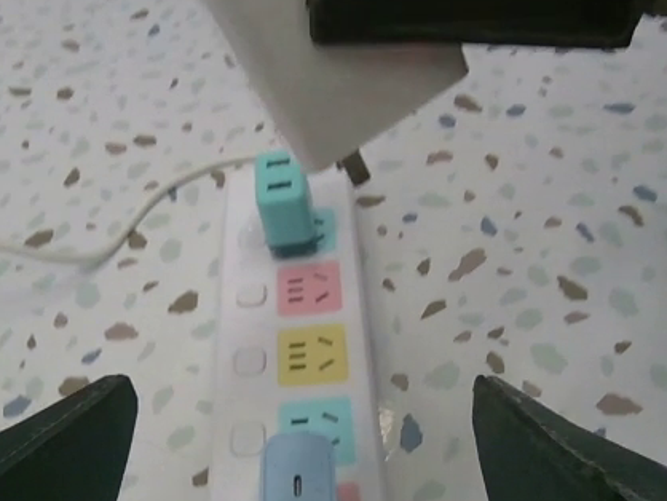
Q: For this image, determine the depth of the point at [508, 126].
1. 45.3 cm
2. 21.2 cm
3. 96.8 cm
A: 1
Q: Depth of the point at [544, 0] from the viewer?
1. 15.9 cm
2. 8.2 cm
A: 1
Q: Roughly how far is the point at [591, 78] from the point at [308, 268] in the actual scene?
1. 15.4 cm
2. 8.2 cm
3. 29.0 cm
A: 3
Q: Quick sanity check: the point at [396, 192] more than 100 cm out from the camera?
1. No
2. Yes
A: 1
